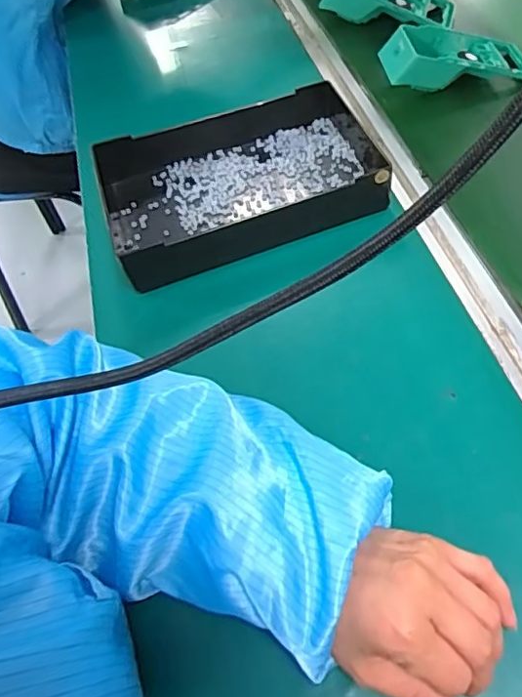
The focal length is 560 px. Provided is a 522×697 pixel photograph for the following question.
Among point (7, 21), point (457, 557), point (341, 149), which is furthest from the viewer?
point (7, 21)

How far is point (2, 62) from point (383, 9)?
55.5cm

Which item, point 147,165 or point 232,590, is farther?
point 147,165

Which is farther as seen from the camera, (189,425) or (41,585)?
(189,425)

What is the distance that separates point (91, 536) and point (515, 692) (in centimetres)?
26.8

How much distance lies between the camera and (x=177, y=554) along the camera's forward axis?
1.213 ft

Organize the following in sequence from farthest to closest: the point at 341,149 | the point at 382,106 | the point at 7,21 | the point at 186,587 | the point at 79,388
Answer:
the point at 7,21 > the point at 382,106 > the point at 341,149 > the point at 186,587 > the point at 79,388

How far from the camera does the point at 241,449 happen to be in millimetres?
377

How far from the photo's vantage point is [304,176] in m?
0.570

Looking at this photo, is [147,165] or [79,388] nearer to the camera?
[79,388]

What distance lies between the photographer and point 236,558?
1.095 ft

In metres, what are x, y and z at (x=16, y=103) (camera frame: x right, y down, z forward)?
(-0.364, -0.377, 0.878)

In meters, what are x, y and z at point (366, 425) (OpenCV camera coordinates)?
(0.082, 0.054, 0.431)

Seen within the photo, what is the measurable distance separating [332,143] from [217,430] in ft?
1.160

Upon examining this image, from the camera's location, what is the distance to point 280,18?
29.83 inches

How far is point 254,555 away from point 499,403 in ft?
0.711

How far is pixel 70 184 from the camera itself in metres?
1.071

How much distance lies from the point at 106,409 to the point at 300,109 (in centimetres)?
38.4

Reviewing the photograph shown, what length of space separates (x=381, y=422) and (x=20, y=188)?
0.882m

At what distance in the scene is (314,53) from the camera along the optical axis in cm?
70.8

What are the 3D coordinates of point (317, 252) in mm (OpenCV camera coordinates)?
(56, -93, 524)

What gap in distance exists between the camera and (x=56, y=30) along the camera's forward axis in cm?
84.6

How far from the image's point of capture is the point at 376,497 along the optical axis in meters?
0.349
